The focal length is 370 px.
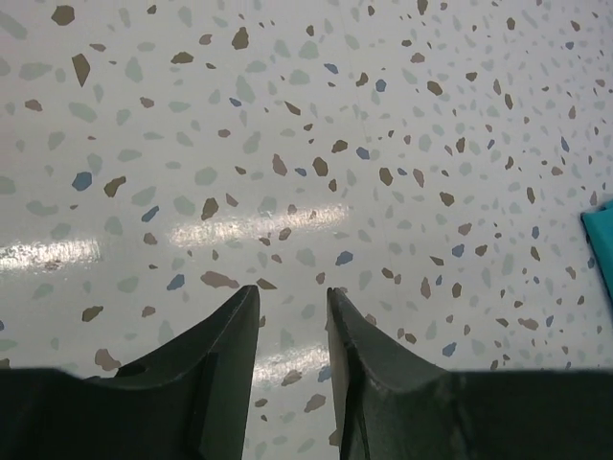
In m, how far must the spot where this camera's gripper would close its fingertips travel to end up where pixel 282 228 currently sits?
0.185

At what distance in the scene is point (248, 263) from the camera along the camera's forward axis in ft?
1.034

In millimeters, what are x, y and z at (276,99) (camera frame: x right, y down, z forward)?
(-34, -124, 346)

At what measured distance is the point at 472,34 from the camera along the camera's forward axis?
1.484 feet

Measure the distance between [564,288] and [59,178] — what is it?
532 mm

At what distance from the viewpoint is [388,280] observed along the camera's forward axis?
0.361 m

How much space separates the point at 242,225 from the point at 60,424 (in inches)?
11.28

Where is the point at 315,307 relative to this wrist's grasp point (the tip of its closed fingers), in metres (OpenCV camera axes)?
(0.011, 0.041, 0.182)

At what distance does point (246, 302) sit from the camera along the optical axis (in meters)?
0.121

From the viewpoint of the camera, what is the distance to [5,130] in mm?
266

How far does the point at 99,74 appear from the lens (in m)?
0.294

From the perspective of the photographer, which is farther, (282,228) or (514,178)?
(514,178)

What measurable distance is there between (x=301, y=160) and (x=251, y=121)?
0.057 metres

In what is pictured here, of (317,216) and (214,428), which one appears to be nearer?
(214,428)

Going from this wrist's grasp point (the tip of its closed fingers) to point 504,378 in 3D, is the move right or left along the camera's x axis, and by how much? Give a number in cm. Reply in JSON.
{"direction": "right", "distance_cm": 2.5}

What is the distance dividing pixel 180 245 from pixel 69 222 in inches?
3.15

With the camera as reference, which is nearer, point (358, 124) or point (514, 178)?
point (358, 124)

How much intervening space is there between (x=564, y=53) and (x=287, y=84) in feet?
1.377

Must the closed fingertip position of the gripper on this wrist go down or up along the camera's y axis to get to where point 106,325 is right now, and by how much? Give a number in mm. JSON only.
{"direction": "down", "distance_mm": 43}

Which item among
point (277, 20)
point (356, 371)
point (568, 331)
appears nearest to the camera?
point (356, 371)

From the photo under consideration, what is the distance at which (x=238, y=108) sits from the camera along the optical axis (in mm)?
331

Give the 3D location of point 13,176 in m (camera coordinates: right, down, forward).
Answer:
(-0.214, -0.040, 0.264)

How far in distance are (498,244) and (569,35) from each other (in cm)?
34.5

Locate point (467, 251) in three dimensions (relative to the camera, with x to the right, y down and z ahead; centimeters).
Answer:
(16.7, 2.0, 40.0)

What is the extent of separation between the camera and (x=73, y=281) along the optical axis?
26.8 centimetres

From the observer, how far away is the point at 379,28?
401mm

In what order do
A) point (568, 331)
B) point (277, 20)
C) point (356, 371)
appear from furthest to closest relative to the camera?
point (568, 331) > point (277, 20) > point (356, 371)
